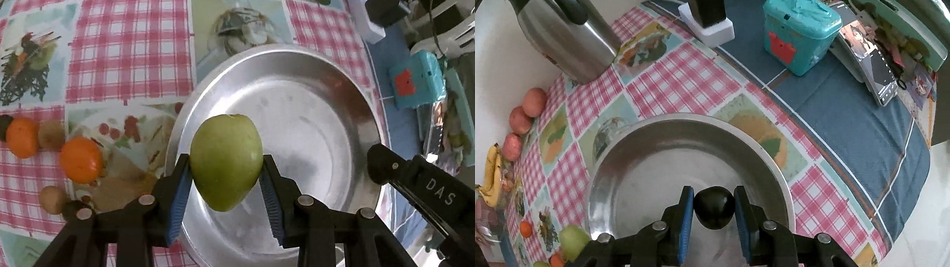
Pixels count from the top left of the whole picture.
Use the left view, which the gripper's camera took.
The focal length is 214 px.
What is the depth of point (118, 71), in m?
0.17
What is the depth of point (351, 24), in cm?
26.5
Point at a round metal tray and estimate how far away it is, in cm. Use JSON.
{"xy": [317, 109], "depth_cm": 20.9}
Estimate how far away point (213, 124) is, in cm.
9.9
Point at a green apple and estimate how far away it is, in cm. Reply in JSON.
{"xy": [227, 161], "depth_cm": 9.2}
